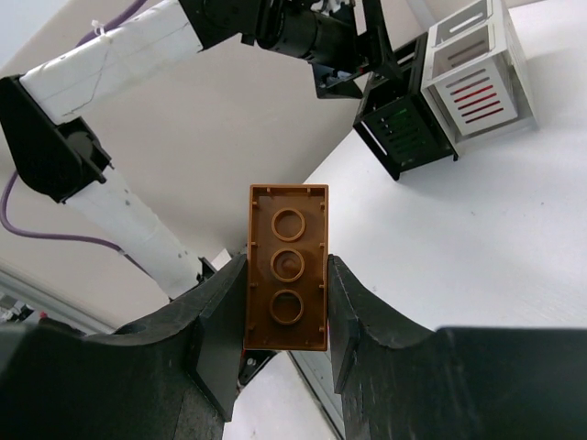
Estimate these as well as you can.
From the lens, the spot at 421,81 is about 50.2 centimeters away.
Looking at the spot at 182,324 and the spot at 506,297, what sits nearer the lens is the spot at 182,324.
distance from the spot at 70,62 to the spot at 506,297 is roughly 50.0 centimeters
